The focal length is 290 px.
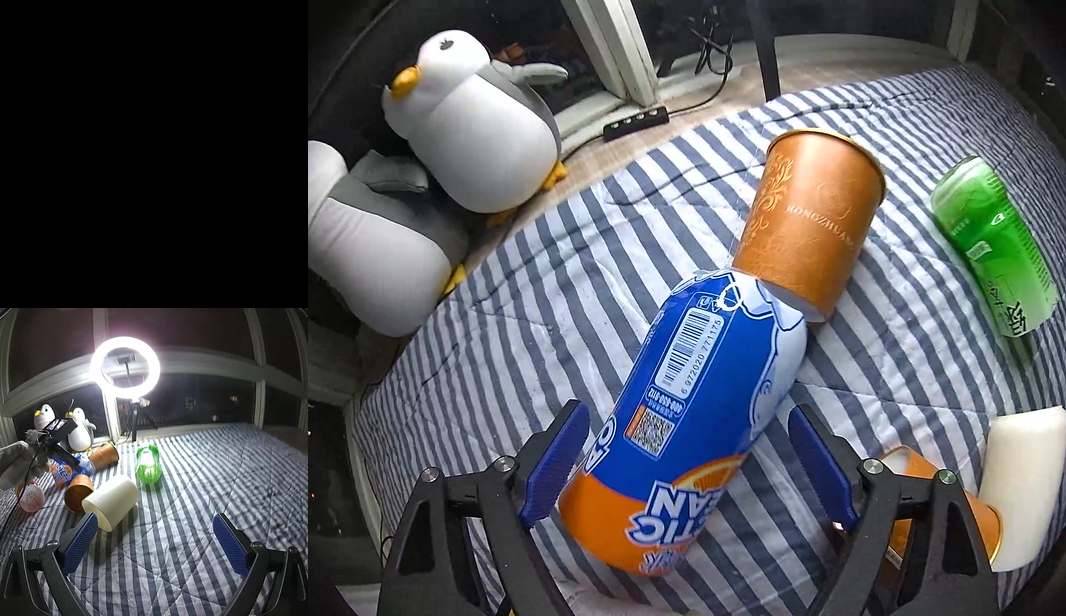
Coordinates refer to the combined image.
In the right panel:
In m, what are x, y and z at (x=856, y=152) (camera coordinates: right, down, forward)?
(0.083, -0.083, 0.107)

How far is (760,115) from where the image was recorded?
0.205 meters

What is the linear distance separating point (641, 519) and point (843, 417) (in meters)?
0.116

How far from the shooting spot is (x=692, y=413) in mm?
95

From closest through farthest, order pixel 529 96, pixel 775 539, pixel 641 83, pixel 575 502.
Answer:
pixel 575 502
pixel 775 539
pixel 529 96
pixel 641 83

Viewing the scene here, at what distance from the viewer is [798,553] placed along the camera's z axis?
12.0 centimetres

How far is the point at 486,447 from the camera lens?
17.1 centimetres

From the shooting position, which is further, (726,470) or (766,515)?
(766,515)

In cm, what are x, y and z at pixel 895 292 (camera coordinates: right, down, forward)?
(13.1, -1.9, 15.0)

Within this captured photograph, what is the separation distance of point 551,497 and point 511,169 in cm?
25.4

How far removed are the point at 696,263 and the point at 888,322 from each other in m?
0.126

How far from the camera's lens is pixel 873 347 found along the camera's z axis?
145 millimetres

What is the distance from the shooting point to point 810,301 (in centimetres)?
11.2

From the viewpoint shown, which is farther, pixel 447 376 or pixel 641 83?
pixel 641 83

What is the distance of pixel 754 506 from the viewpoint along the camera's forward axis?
0.134 meters

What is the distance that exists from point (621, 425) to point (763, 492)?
0.092m

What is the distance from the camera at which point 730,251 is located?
179 mm
